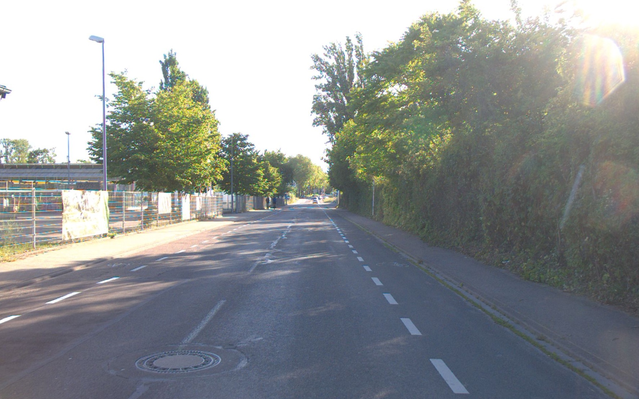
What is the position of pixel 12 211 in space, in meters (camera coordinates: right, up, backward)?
(-7.84, -0.28, -14.96)

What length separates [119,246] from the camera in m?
18.0

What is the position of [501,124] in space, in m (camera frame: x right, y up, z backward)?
(4.64, 1.83, -14.72)

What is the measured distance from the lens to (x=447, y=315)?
296 inches

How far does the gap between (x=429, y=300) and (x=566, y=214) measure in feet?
10.2

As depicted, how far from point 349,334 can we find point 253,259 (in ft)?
24.6

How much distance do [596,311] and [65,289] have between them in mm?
8229

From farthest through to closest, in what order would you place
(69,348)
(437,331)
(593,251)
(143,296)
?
(593,251), (143,296), (437,331), (69,348)

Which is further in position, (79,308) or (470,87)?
(470,87)

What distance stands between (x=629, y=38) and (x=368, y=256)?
774 cm

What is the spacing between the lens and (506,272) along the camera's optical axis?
11.3 metres

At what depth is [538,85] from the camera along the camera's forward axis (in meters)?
15.3

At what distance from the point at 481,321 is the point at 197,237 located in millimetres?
15897

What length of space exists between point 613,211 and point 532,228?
4484 millimetres

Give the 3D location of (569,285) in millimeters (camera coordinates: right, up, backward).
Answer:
(4090, -1335, -9460)

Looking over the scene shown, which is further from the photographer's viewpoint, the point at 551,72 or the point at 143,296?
the point at 551,72

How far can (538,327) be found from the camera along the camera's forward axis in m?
7.02

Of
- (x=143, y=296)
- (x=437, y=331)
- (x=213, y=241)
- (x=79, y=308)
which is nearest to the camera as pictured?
(x=437, y=331)

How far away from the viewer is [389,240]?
2015 centimetres

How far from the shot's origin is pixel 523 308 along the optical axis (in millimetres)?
7963

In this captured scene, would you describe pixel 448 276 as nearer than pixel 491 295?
No

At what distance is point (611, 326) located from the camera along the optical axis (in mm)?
6748

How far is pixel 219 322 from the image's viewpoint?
22.8 ft
